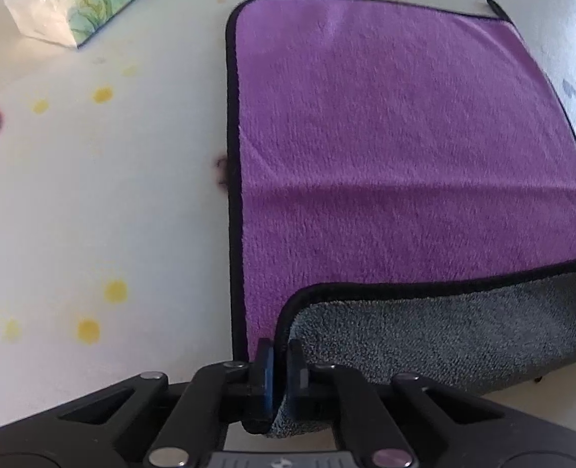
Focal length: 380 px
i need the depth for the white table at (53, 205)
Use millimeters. Approximately 195 mm
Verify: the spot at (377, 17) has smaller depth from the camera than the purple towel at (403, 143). No
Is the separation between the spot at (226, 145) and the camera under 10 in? Yes
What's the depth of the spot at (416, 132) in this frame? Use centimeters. Approximately 22.9 cm
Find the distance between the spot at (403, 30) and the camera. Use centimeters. Approximately 26.5 cm
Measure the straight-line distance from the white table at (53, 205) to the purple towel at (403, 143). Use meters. Approximately 0.217 m
